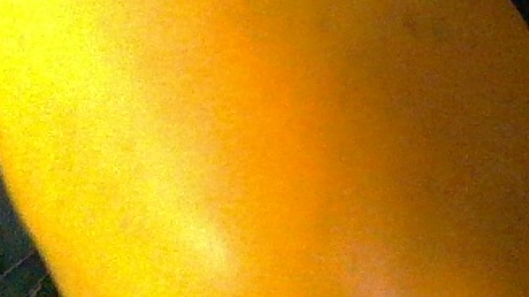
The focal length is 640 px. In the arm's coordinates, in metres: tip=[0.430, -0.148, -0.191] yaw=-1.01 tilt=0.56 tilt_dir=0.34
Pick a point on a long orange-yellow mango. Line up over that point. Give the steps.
Long orange-yellow mango: at (284, 150)
Spot straight below the gripper: (365, 239)
Offset right in the image ≈ -0.017 m
Offset up in the image ≈ 0.016 m
Image right, in the arm's axes = (cos(yaw), sin(yaw)) = (cos(-1.01), sin(-1.01)) = (0.532, -0.847)
Image up, in the arm's axes = (-sin(yaw), cos(yaw)) = (0.847, 0.532)
Move = offset right · image right + offset up · image up = -0.017 · (0.532, -0.847) + 0.016 · (0.847, 0.532) = (0.005, 0.023) m
Goal = tip + move = (0.430, -0.148) + (0.005, 0.023) = (0.435, -0.125) m
Distance to move = √(0.005² + 0.023²) = 0.024 m
Already lined up (within 0.02 m)? 0.024 ≥ 0.02, so no
